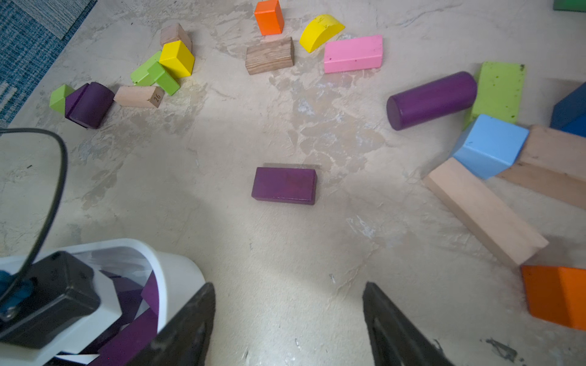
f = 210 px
> After a 90-degree clockwise rotation of the image, is the purple cylinder seen at 430,99 positioned below or above the lime cube seen at 60,96? Format: JSON
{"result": "below"}
> To wedge a folded napkin into the gap between the purple cylinder seen at 430,99 and the purple oblong brick seen at 284,185, which side of the purple cylinder seen at 430,99 should it go against, from the camera's view: left or right? Format: JSON
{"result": "left"}
> If a caption for this image read 'the lime cube seen at 60,96 is on the left, the purple oblong brick seen at 284,185 is on the right', would the caption contain an error? Format: JSON
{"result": "no"}
